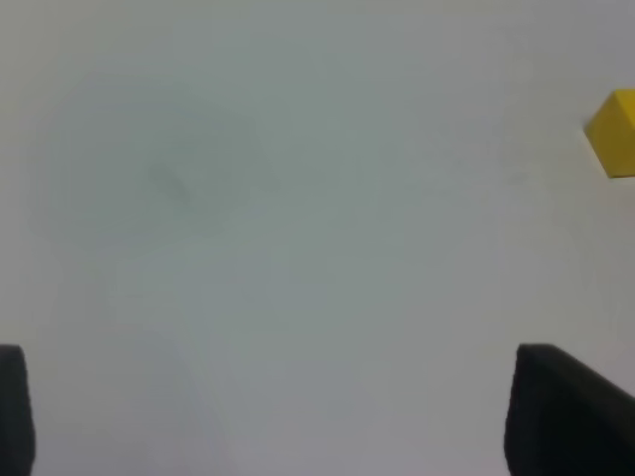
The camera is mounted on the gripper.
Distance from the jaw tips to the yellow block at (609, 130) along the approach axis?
31.3 centimeters
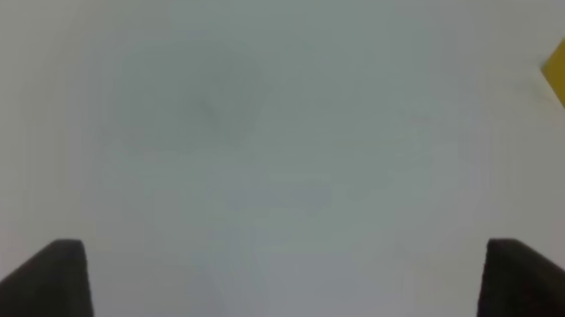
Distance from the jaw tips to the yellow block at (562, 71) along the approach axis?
31.0 centimeters
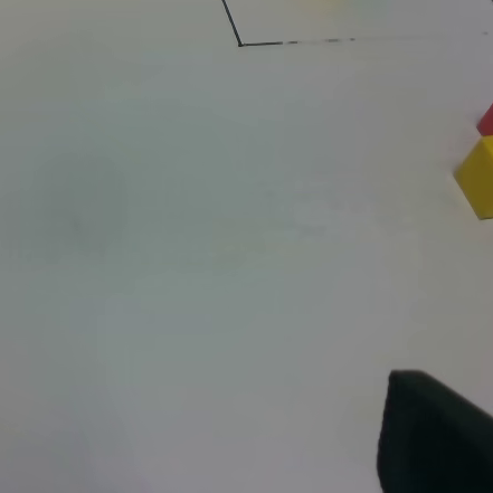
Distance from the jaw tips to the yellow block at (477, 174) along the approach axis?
31.1 centimeters
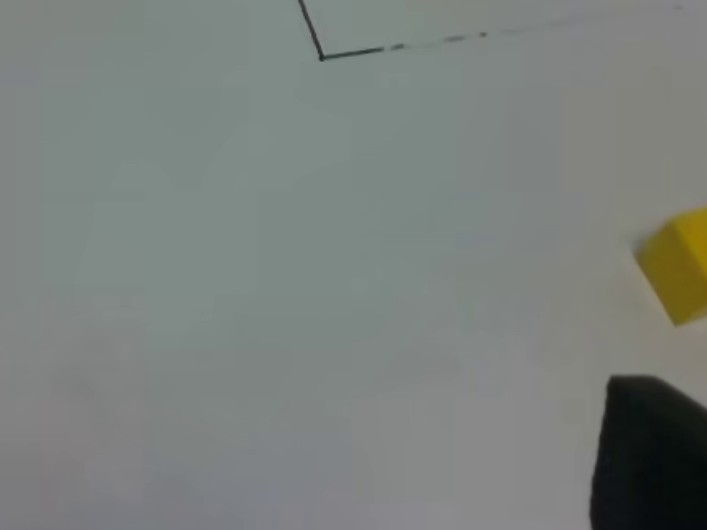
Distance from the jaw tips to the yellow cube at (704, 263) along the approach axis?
26.9 centimeters
